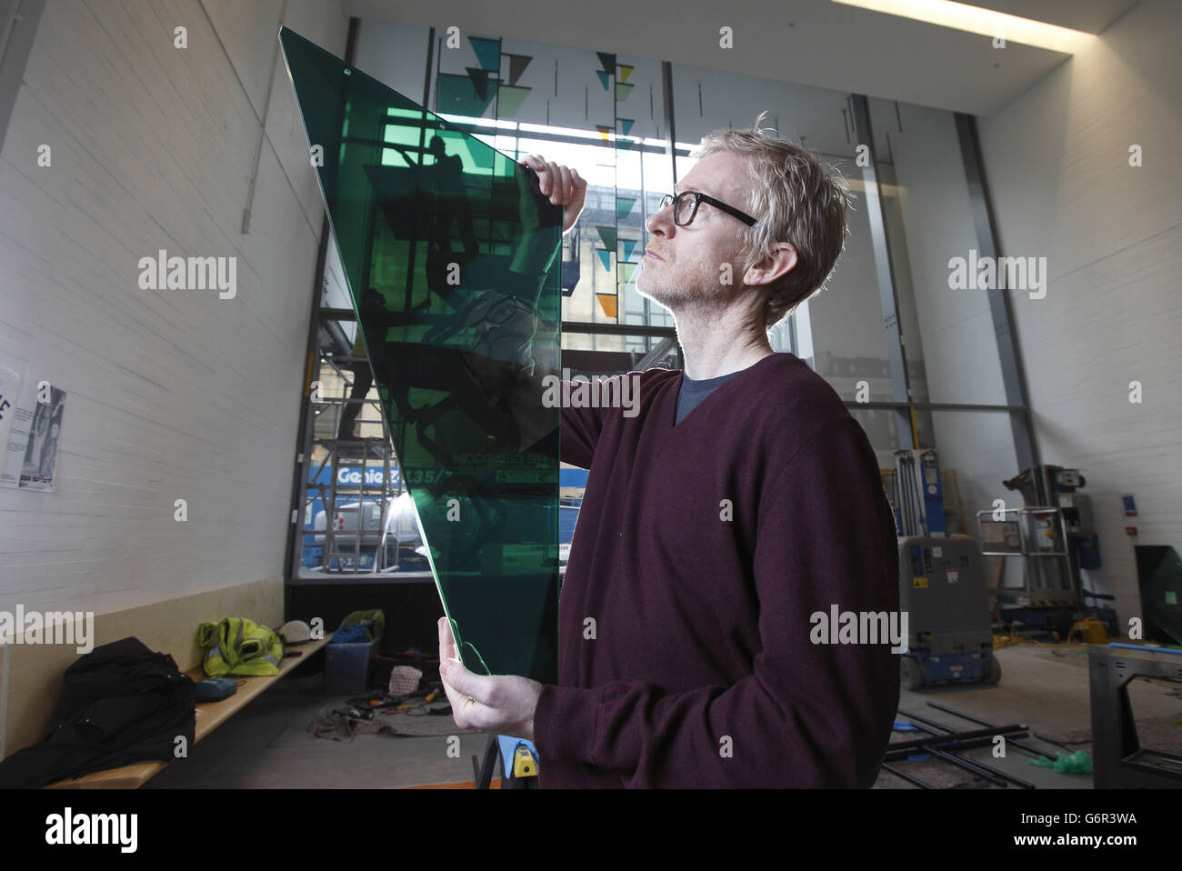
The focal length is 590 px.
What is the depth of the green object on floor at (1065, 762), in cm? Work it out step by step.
Endpoints: (1030, 763), (1092, 763)
Physical span ≈ 29.3 cm
Span in the image = 1092 - 1030 = 62 px
Depth = focal length · physical span / span in the image = 590 · 29.3 / 62 = 278.8 cm
